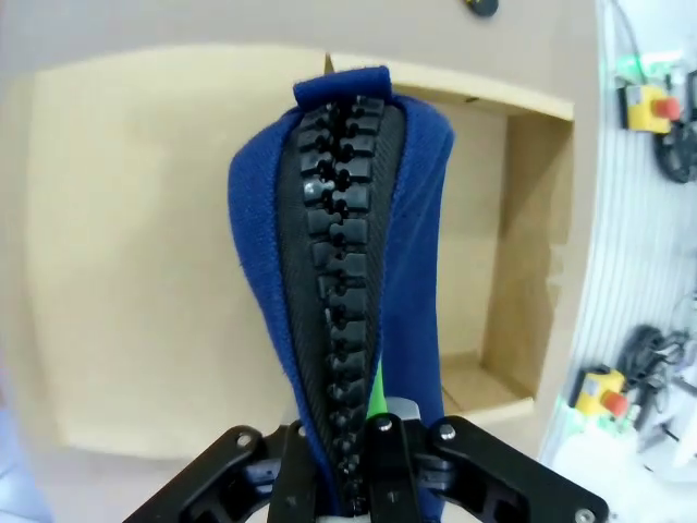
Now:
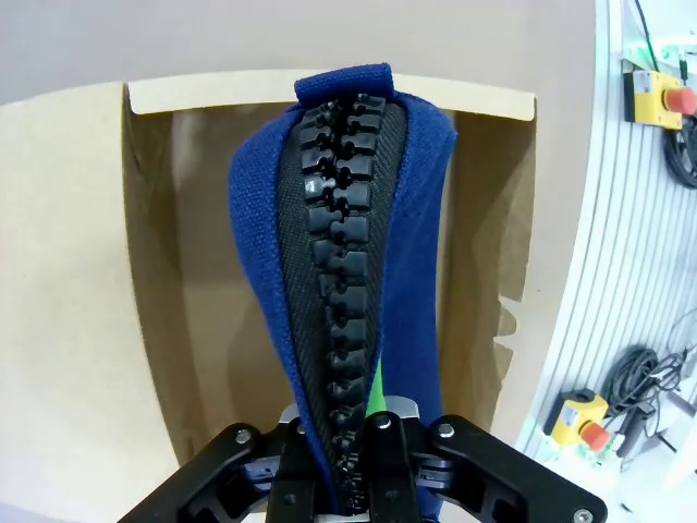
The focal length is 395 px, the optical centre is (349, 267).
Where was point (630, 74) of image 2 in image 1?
[623, 89]
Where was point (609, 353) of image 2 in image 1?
[621, 332]
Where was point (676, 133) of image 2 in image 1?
[664, 136]
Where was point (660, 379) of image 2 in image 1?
[666, 355]
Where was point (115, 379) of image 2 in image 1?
hidden
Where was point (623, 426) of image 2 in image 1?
[637, 398]
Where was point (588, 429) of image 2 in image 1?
[609, 398]
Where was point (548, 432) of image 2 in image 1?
[572, 404]
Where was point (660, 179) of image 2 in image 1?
[653, 177]
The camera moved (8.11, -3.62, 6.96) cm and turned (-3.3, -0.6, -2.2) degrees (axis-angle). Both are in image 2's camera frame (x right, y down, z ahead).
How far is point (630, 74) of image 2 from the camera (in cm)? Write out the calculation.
Match in image 1: (623, 89)
Lens distortion: too large to triangulate
Estimated depth ≈ 39.8 cm
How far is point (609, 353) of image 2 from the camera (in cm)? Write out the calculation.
Match in image 1: (621, 332)
Lens distortion: too large to triangulate
Estimated depth ≈ 54.4 cm
